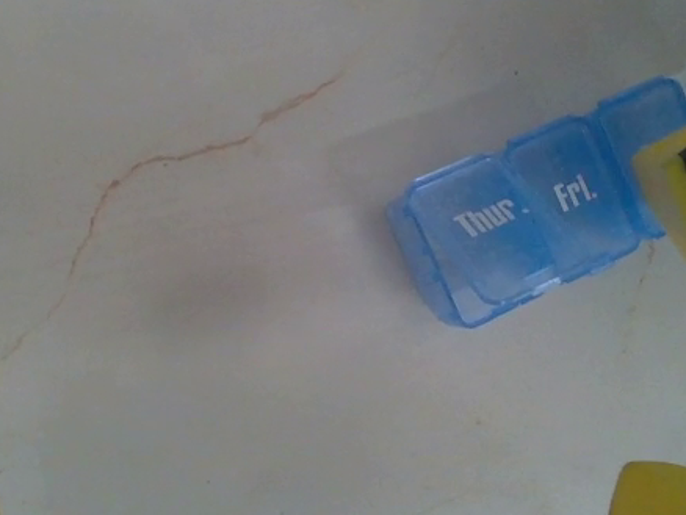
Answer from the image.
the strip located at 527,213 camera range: 6.3 in.
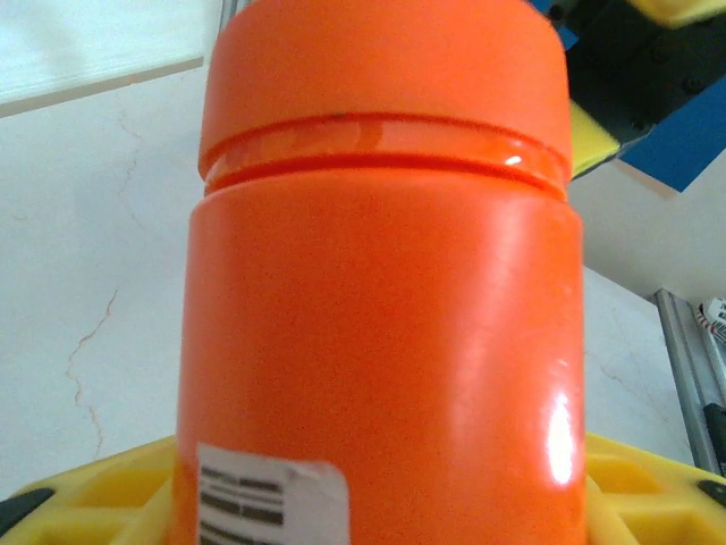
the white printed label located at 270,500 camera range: 2.0 in.
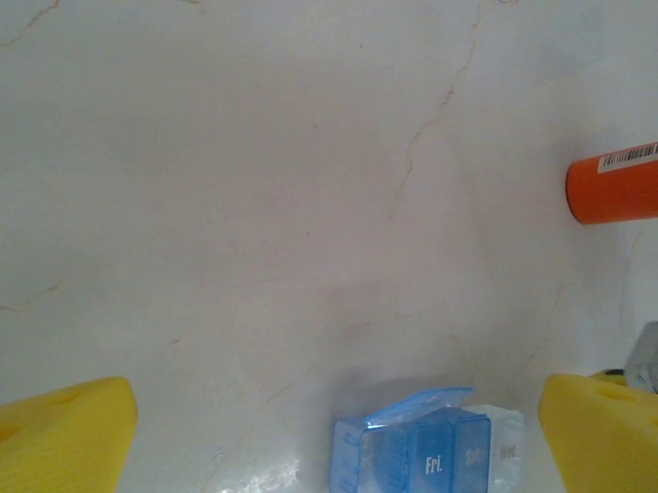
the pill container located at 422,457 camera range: 6.5 in.
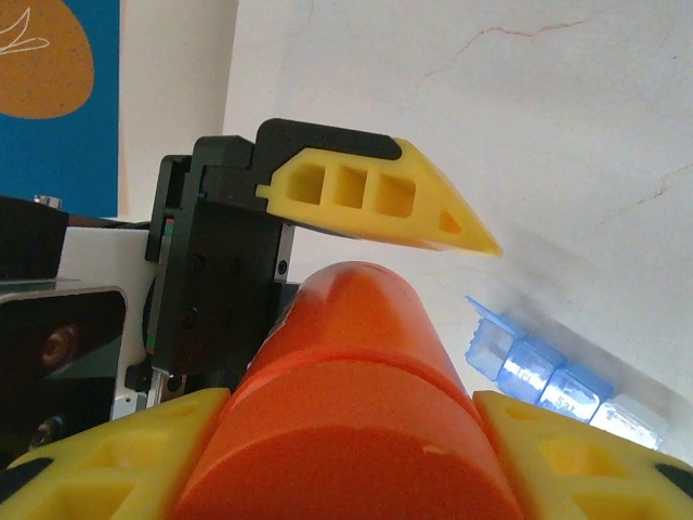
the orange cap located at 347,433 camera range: 2.0 in.
